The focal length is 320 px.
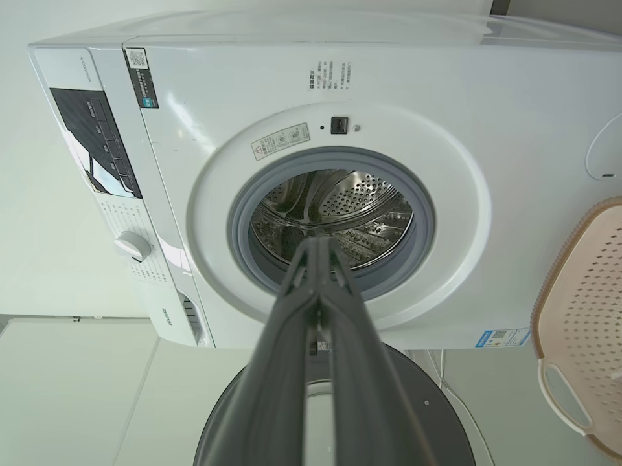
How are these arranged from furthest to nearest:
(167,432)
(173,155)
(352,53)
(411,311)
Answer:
(167,432), (411,311), (173,155), (352,53)

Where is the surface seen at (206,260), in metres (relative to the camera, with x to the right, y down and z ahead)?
(-0.183, 0.048, 0.560)

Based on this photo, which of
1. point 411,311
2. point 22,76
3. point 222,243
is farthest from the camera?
point 22,76

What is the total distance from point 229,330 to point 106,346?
1146 mm

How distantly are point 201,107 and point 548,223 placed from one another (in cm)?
53.4

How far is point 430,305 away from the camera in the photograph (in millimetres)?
623

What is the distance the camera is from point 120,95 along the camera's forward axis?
1.245ft

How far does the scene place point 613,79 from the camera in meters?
0.362

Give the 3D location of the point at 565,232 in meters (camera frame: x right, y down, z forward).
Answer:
(0.410, -0.001, 0.506)

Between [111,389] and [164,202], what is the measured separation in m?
1.203

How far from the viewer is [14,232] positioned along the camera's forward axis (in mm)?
1266

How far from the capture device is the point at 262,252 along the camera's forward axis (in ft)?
2.013

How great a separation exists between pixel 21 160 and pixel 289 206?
3.134ft

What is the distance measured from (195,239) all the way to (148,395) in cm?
106.7

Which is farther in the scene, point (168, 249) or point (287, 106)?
point (168, 249)

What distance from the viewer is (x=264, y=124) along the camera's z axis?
0.409 meters

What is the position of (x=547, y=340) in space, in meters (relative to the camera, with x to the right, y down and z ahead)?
(0.383, 0.175, 0.511)

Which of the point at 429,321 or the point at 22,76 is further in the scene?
the point at 22,76

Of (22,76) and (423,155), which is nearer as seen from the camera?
(423,155)

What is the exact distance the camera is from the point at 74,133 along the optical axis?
0.417 meters

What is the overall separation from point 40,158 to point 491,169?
4.380 ft

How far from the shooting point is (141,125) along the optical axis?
1.318 ft

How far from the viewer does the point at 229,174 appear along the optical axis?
45.6 cm
